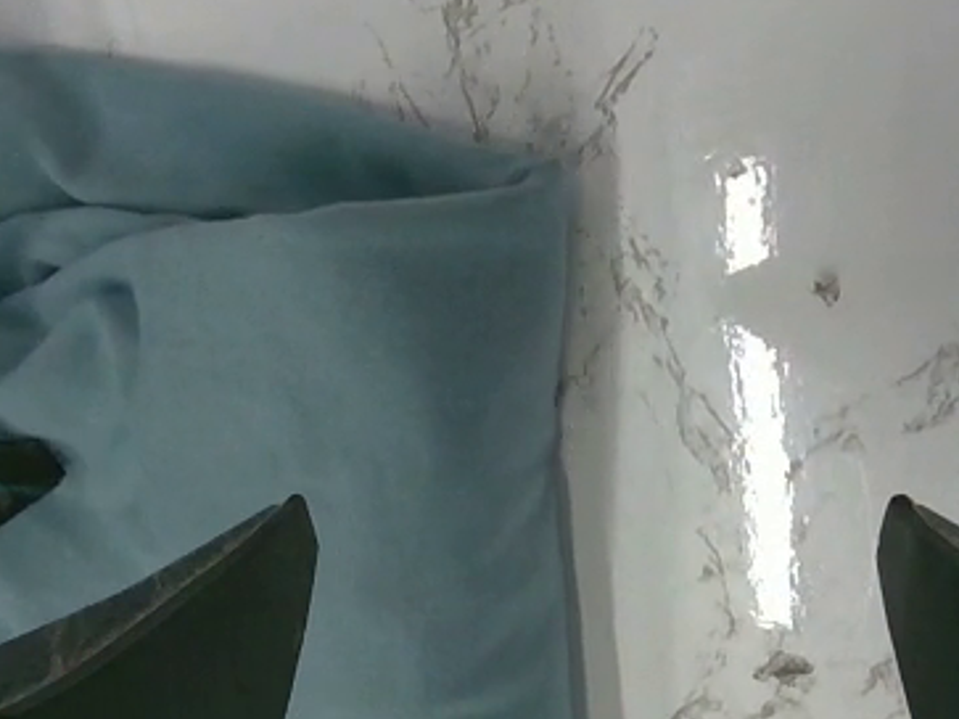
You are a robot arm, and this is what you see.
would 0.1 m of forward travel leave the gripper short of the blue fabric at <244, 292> No
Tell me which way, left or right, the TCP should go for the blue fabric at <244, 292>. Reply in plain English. The side of the gripper that the blue fabric at <244, 292> is on is the left.
